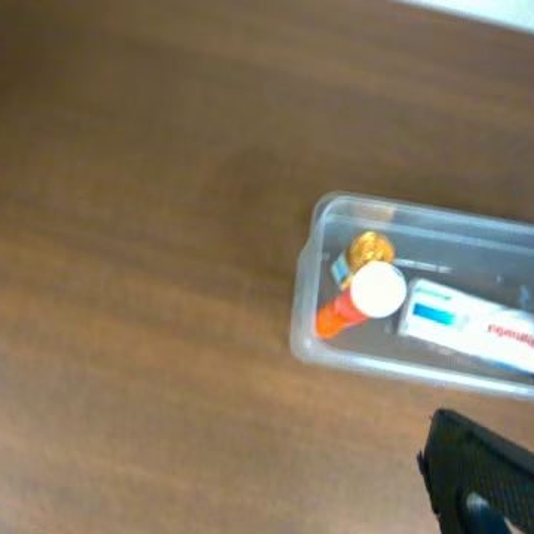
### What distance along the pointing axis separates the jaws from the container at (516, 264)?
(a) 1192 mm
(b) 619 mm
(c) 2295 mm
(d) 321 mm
d

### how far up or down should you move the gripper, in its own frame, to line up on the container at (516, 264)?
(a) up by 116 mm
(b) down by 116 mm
b

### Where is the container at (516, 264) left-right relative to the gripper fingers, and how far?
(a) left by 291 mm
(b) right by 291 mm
b

